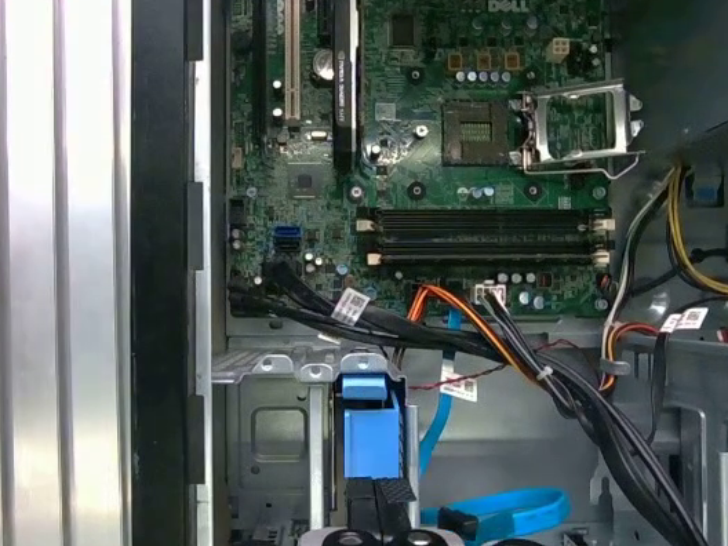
What depth does the camera see the surface at 634,473 at, in mm? Answer in JSON.
=> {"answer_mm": 252}
How far is the disk at 364,432 from me, looking through this camera, in mm? Answer in JSON.
=> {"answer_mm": 207}
Would you say the surface at 480,213 or the surface at 195,455 is farther from the camera? Answer in JSON.
=> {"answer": "surface at 480,213"}
Work out how far the disk at 364,432 is from the surface at 514,139. Use mm. Answer in JSON.
=> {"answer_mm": 237}
is the camera less than 200 mm away from the green motherboard at 454,163
Answer in JSON.
=> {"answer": false}
i need the depth for the surface at 514,139
Use mm. Answer in JSON.
=> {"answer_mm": 364}
From where the camera is, is the surface at 54,425 the more distant one compared to the surface at 349,417? Answer in JSON.
=> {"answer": true}
